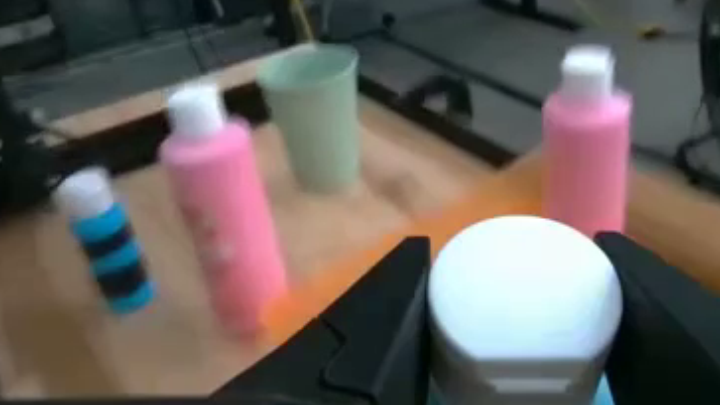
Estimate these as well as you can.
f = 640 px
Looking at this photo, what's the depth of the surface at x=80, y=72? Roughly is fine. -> It's 337 centimeters away.
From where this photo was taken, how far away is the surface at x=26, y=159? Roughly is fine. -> Roughly 62 centimeters from the viewpoint.
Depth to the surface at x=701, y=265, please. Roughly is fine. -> 39 centimeters.
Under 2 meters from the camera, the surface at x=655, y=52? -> no
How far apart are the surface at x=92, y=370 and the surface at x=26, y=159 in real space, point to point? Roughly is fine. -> They're about 27 centimeters apart.
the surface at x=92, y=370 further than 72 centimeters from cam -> no
